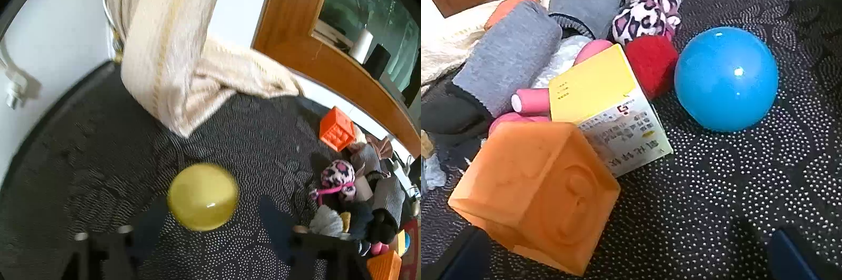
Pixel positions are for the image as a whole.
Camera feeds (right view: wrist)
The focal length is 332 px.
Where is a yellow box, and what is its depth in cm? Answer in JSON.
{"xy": [602, 98], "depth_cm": 15.1}
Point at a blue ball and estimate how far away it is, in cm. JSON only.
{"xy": [725, 86], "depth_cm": 14.1}
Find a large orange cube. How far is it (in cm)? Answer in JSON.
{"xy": [537, 191], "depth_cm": 12.4}
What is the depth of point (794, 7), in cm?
23.4
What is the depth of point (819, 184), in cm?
13.1
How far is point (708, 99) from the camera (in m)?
0.147
